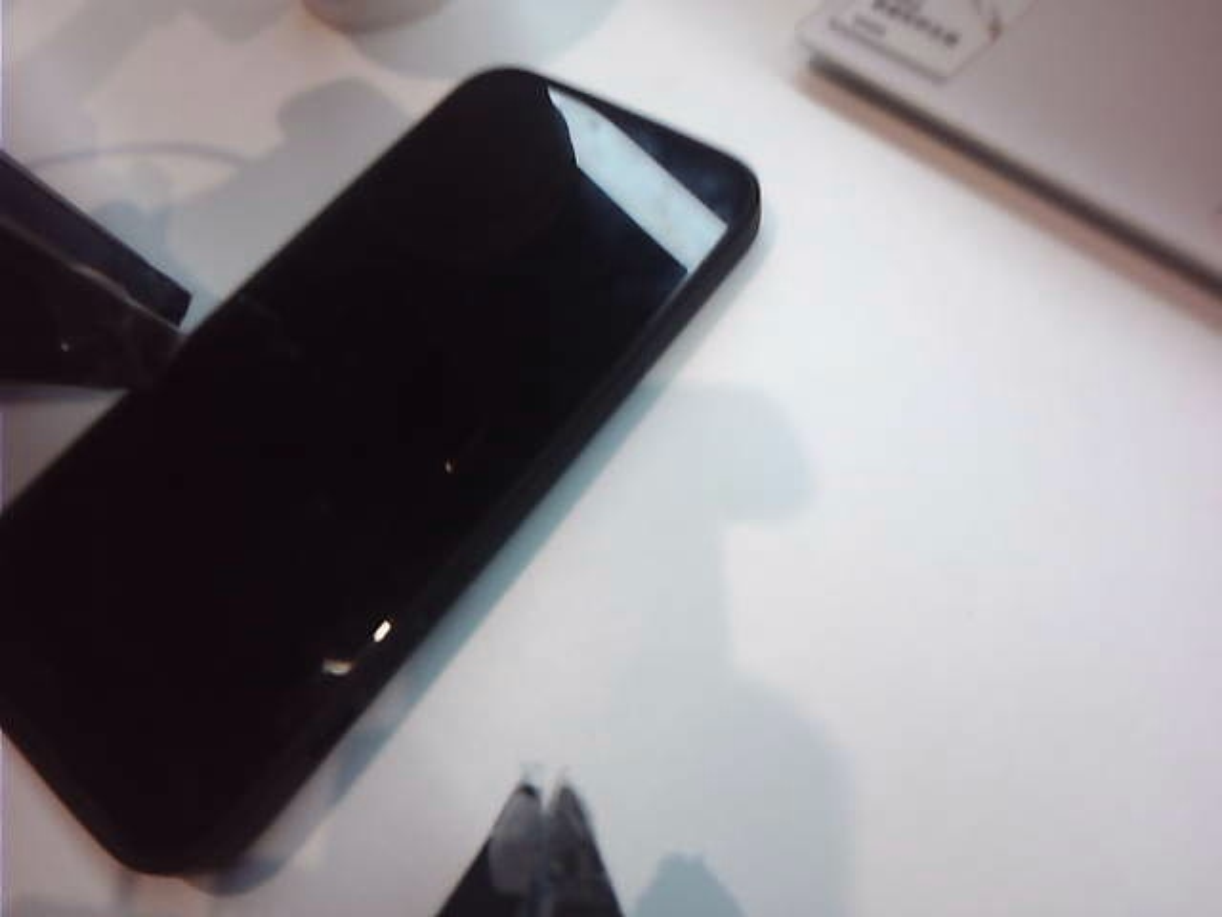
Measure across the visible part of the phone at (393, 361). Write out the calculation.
Actual size ≈ 16.2 cm
Edges: (45, 780), (608, 103)
Size in the image = sqrt((608 - 45)^2 + (780 - 103)^2) = 881 px
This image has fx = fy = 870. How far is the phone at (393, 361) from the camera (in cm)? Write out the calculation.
Distance from the camera = focal length * actual size / size in the image = 870 * 16.2 / 881 = 16.0 cm
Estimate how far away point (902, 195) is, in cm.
17.5
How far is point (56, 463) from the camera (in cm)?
16.5
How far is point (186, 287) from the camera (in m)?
0.195
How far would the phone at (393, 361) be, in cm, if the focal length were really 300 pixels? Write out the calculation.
Distance from the camera = focal length * actual size / size in the image = 300 * 16.2 / 881 = 5.5 cm
